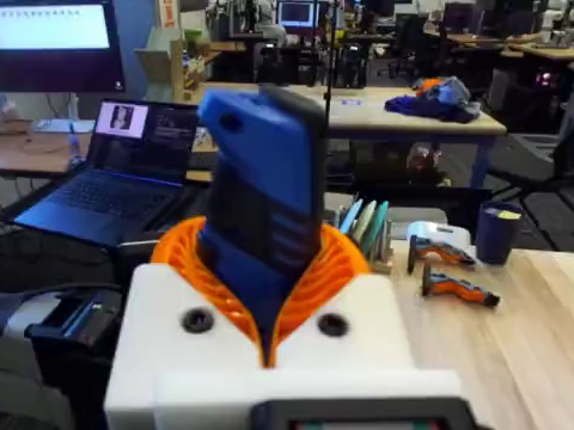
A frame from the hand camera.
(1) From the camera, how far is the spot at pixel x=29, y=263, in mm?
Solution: 2345 mm
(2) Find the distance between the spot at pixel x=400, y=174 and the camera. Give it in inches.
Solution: 114.3 in
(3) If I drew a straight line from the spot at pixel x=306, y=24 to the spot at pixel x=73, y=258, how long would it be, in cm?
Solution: 383.1 cm
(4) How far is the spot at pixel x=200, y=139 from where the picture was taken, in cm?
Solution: 180.3 cm
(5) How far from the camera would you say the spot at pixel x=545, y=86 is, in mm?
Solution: 5043 mm
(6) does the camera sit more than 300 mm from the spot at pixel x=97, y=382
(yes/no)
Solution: yes
